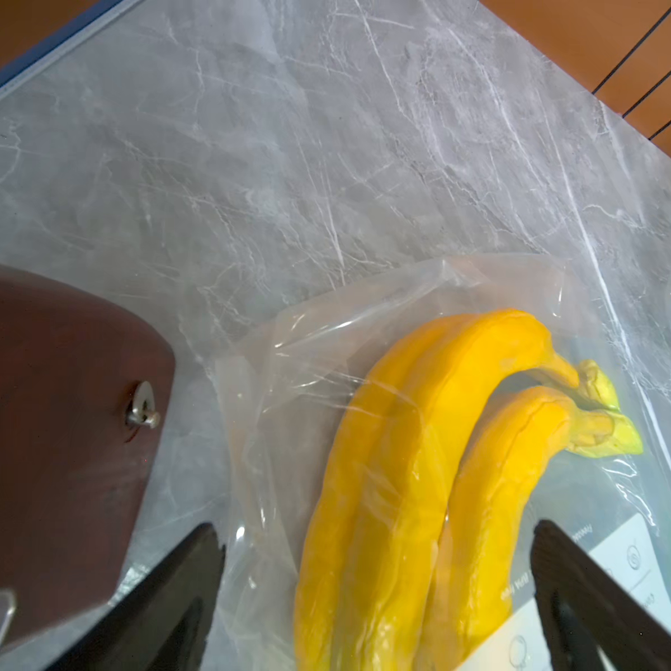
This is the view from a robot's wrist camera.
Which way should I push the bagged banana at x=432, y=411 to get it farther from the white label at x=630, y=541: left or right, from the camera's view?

left

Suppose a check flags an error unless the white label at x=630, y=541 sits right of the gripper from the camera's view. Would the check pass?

yes

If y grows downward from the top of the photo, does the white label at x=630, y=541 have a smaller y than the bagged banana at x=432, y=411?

no

